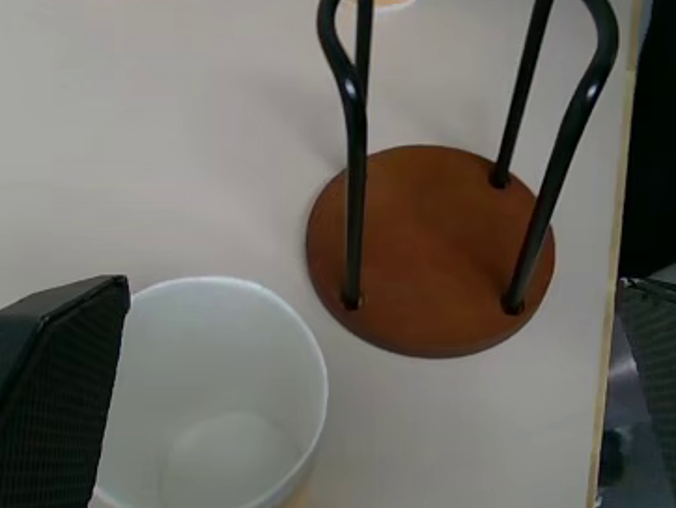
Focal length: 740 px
What's the camera depth reading for pixel 193,249? Reply in plain English.

Its depth is about 32.1 cm.

Please report the distance between the lens and pixel 45,305. Reply in plain English.

Estimated at 8.2 cm.

How much further from the camera does pixel 555,271 appear to be than pixel 191,447? Reply in plain English.

Roughly 4.1 cm.

Based on this photo, what's the distance between pixel 193,249 and pixel 555,271? Reply in plain English.

My estimate is 15.4 cm.

